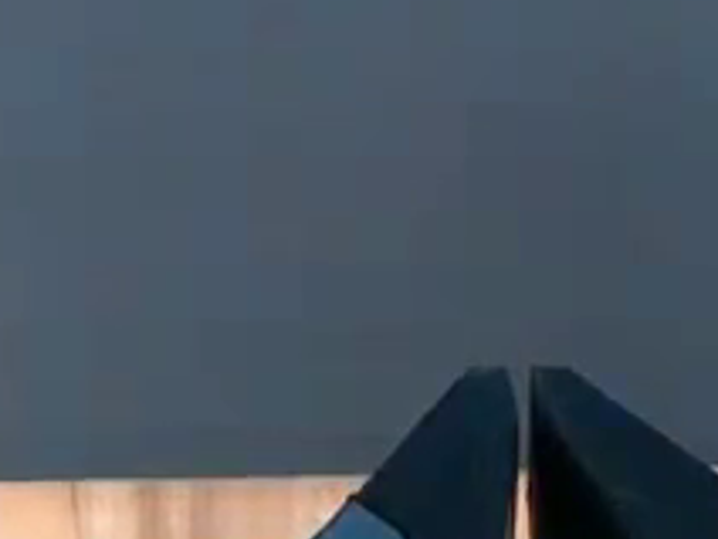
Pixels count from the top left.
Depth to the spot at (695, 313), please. 128 millimetres.
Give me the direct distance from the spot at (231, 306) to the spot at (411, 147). 31 millimetres.
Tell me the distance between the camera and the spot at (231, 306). 142 millimetres.
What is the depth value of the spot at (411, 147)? 135 millimetres.
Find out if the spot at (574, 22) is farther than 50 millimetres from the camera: Yes.
